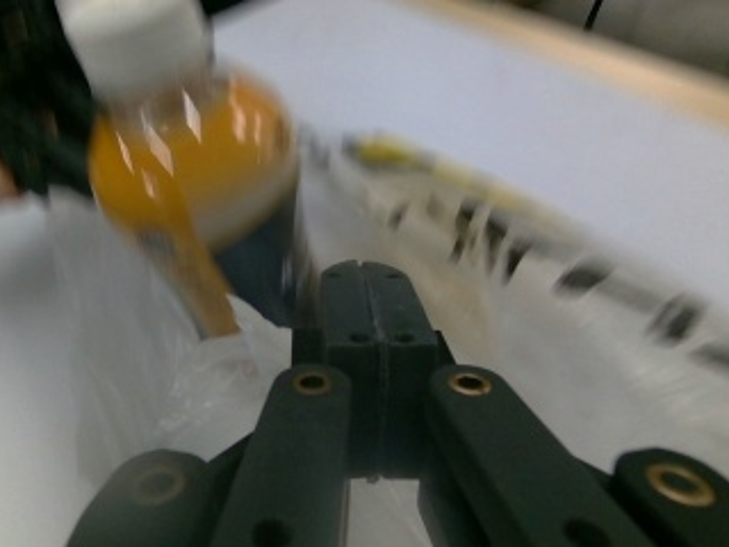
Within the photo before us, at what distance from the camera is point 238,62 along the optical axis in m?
0.421

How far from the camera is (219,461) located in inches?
2.37

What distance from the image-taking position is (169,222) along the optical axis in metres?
0.122

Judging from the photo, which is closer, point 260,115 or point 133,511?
point 133,511

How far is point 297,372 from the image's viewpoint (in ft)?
0.242

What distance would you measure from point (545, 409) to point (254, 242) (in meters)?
0.138

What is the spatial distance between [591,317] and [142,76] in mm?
201

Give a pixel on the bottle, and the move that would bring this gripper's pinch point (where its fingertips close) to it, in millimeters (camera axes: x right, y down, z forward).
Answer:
(199,160), offset (-38, -34, 6)

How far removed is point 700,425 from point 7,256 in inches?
14.65

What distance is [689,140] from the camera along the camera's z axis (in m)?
0.300

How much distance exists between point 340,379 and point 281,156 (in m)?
0.078

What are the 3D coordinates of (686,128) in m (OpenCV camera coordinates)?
(0.186, -0.084, 0.306)

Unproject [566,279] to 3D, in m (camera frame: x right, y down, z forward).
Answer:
(0.093, 0.003, 0.240)

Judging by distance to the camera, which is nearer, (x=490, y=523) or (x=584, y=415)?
(x=490, y=523)

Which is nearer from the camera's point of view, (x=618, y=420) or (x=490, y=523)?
(x=490, y=523)

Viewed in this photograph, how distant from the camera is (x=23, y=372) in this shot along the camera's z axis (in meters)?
0.236

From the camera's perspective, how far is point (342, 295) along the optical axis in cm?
9.8

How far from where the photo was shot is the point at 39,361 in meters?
0.240
